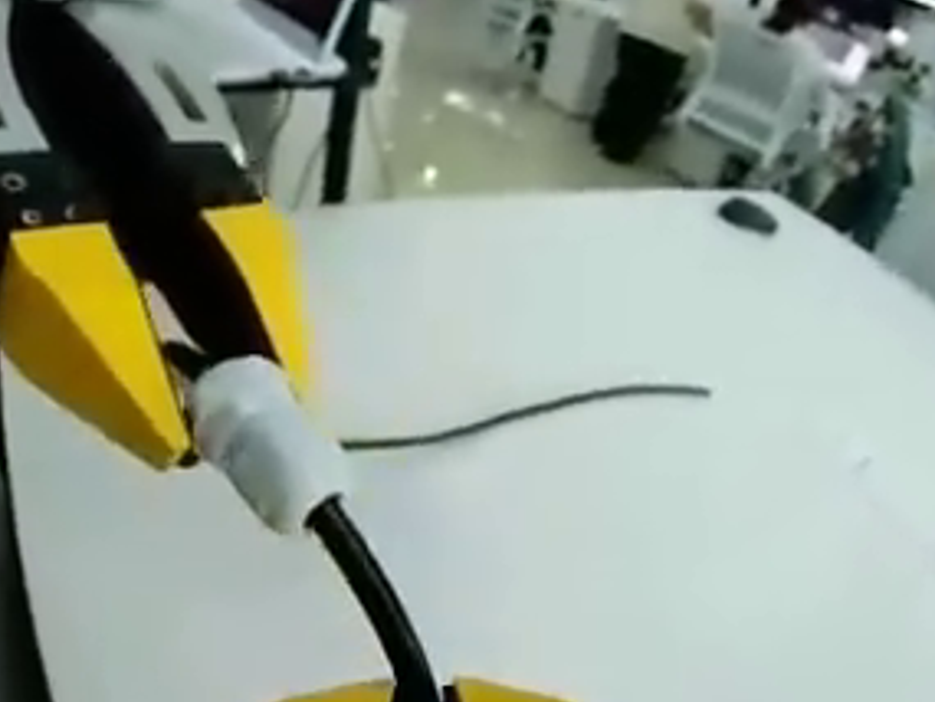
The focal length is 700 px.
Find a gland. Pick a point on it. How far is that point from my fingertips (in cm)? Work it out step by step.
Where the fingertips would meet: pixel (417, 662), depth ≈ 12.5 cm
Gland: pixel (254, 441), depth ≈ 12.1 cm
Forward = object depth - fingertip depth = 12.1 - 12.5 = -0.4 cm
Right of the fingertips ≈ -2.9 cm
Down from the fingertips ≈ -4.5 cm
Distance = sqrt(forward^2 + right^2 + down^2) = sqrt((-0.4)^2 + (-2.9)^2 + (-4.5)^2) = 5.4 cm
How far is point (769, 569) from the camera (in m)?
0.390
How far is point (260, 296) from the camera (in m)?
0.145
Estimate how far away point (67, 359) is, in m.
0.123
